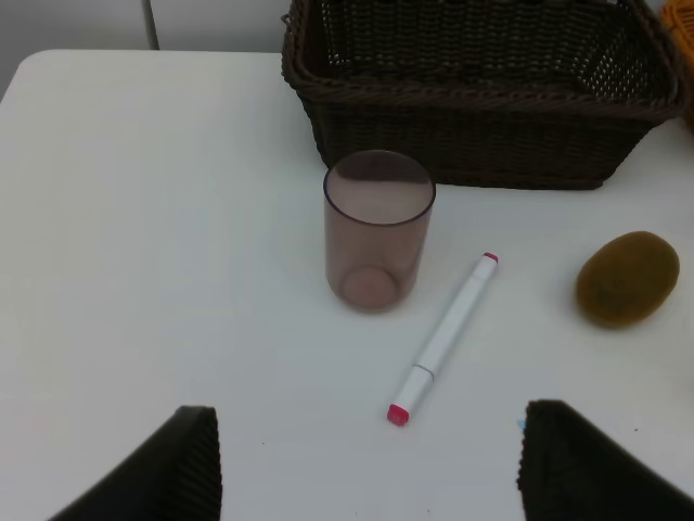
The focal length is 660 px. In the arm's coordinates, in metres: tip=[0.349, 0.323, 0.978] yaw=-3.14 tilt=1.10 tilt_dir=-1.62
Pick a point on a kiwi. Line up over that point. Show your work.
Kiwi: at (628, 278)
Going straight down, the gripper lands: below the picture
Gap right in the picture ≈ 0.211 m
Gap up in the picture ≈ 0.230 m
Picture right, in the arm's axes = (cos(yaw), sin(yaw)) = (cos(-3.14), sin(-3.14)) = (-1.000, -0.002)
Picture up, in the arm's axes = (-sin(yaw), cos(yaw)) = (0.002, -1.000)
Move = gap right · picture right + gap up · picture up = 0.211 · (-1.000, -0.002) + 0.230 · (0.002, -1.000) = (-0.211, -0.230) m
Target = tip + move = (0.349, 0.323) + (-0.211, -0.230) = (0.138, 0.093) m
Distance to move = √((-0.211)² + (-0.230)²) = 0.312 m
Lined up to begin with (within 0.02 m)? 0.312 ≥ 0.02, so no
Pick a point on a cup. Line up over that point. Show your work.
Cup: at (376, 230)
Going straight down, the gripper lands: below the picture
Gap right in the picture ≈ 0.029 m
Gap up in the picture ≈ 0.214 m
Picture right, in the arm's axes = (cos(yaw), sin(yaw)) = (cos(-3.14), sin(-3.14)) = (-1.000, -0.002)
Picture up, in the arm's axes = (-sin(yaw), cos(yaw)) = (0.002, -1.000)
Move = gap right · picture right + gap up · picture up = 0.029 · (-1.000, -0.002) + 0.214 · (0.002, -1.000) = (-0.029, -0.214) m
Target = tip + move = (0.349, 0.323) + (-0.029, -0.214) = (0.320, 0.109) m
Distance to move = √((-0.029)² + (-0.214)²) = 0.216 m
Lined up to begin with (within 0.02 m)? 0.216 ≥ 0.02, so no
